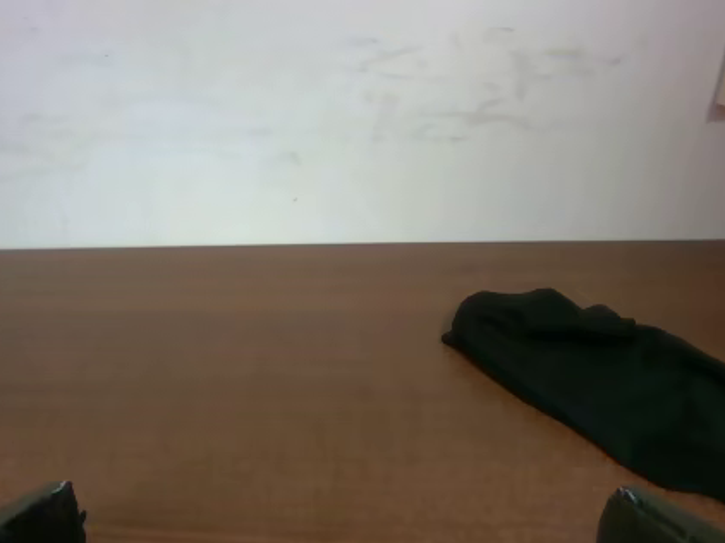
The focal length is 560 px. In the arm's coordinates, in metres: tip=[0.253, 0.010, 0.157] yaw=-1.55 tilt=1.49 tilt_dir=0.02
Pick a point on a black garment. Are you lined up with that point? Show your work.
Black garment: pixel (679, 414)
Spot straight below the gripper: below the picture
Error right in the picture ≈ 0.200 m
Error up in the picture ≈ 0.198 m
Picture right, in the arm's axes = (cos(yaw), sin(yaw)) = (cos(-1.55), sin(-1.55)) = (0.021, -1.000)
Picture up, in the arm's axes = (-sin(yaw), cos(yaw)) = (1.000, 0.021)
Move = error right × picture right + error up × picture up = 0.200 × (0.021, -1.000) + 0.198 × (1.000, 0.021) = (0.202, -0.196) m
Goal = tip + move = (0.253, 0.010) + (0.202, -0.196) = (0.455, -0.186) m
Length of the move = √(0.202² + (-0.196)²) = 0.281 m
Lined up (within 0.02 m)? 0.281 ≥ 0.02, so no
